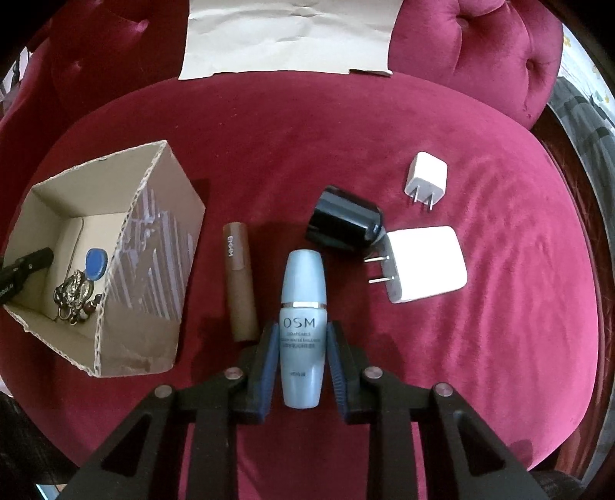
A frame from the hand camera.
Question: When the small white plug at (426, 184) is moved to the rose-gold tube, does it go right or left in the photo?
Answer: left

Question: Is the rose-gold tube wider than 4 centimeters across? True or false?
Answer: false

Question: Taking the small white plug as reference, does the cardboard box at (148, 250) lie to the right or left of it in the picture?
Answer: left

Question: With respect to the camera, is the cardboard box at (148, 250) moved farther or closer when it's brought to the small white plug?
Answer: farther

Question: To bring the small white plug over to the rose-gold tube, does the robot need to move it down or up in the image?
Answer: down

